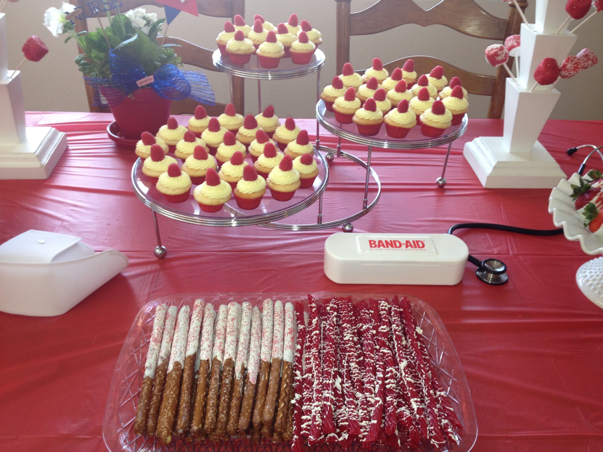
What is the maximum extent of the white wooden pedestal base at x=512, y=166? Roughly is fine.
18 cm
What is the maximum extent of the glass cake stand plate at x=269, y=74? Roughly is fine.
18 cm
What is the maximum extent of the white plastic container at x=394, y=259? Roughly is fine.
20 cm
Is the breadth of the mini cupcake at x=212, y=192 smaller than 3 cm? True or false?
false
